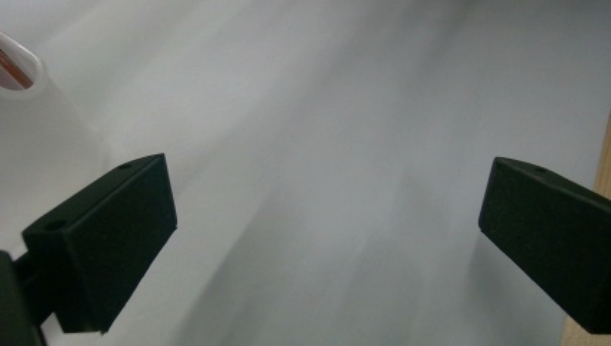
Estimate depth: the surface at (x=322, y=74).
It's about 0.174 m away.
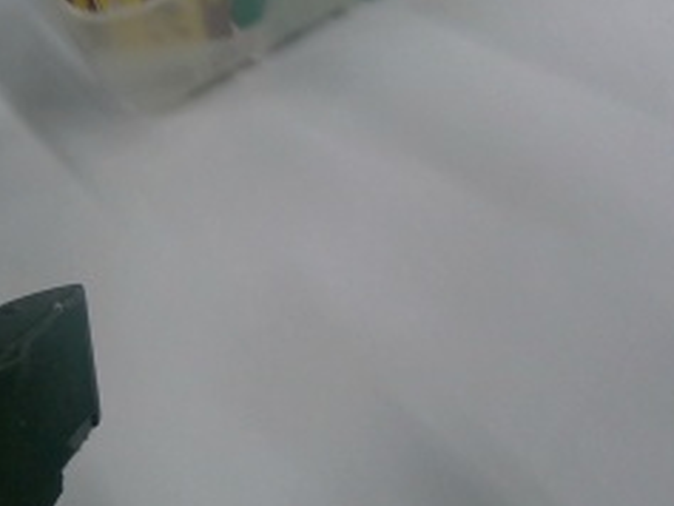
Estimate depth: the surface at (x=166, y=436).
It's about 0.175 m away.
